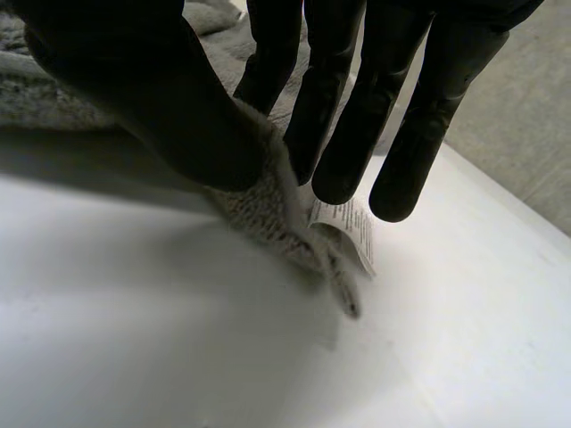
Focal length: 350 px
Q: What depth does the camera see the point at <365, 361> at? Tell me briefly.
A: The z-distance from the camera to the point at <365, 361> is 13.2 cm.
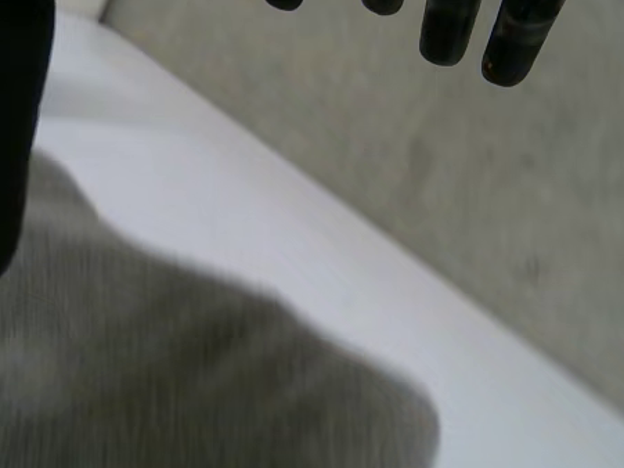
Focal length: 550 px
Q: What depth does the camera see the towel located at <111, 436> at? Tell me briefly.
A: The z-distance from the camera to the towel located at <111, 436> is 22.1 cm.
